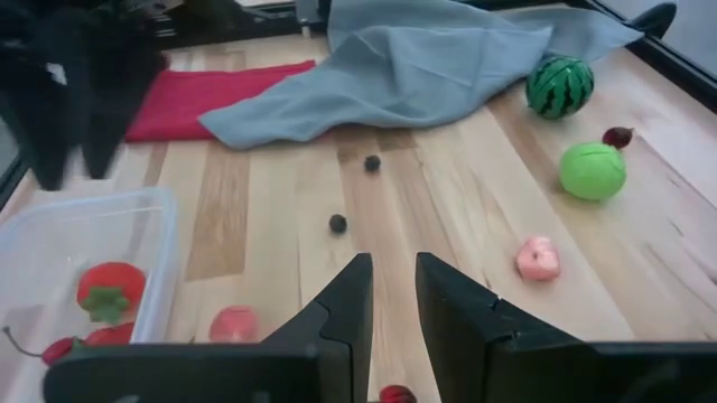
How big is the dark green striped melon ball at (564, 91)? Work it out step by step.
Real size ≈ 6.0 cm
Edges: (535, 67), (582, 106)
Apparent size = √((582 - 535)² + (106 - 67)²) = 61 px
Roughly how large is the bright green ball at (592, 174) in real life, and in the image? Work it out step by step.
Real size ≈ 4.9 cm
Edges: (592, 142), (592, 200)
Apparent size = 200 - 142 = 58 px
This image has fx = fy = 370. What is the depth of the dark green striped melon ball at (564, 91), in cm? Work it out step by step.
Depth = focal length × real size / apparent size = 370 × 6.0 / 61 = 36.4 cm
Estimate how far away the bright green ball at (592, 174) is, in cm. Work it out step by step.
Depth = focal length × real size / apparent size = 370 × 4.9 / 58 = 31.3 cm
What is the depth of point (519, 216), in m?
0.308
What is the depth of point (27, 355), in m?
0.247
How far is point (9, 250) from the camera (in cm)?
25.5
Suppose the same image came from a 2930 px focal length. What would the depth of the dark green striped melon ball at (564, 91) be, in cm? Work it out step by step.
Depth = focal length × real size / apparent size = 2930 × 6.0 / 61 = 288.2 cm
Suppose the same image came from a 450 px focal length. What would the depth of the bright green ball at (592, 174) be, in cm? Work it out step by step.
Depth = focal length × real size / apparent size = 450 × 4.9 / 58 = 38.0 cm
